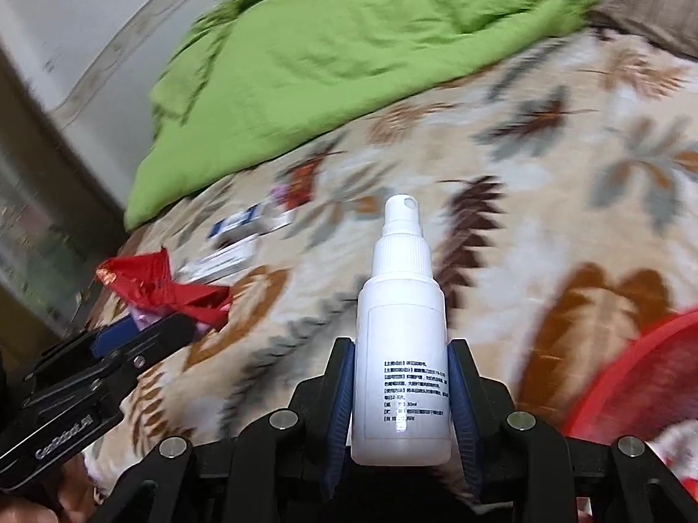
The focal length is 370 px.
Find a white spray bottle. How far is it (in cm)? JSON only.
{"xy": [402, 406], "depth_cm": 9.9}
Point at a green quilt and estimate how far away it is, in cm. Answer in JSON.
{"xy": [385, 8], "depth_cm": 65.2}
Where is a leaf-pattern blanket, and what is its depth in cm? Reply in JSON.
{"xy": [600, 182], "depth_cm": 28.3}
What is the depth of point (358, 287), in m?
0.329
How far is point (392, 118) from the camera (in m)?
0.578
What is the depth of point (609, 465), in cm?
6.2
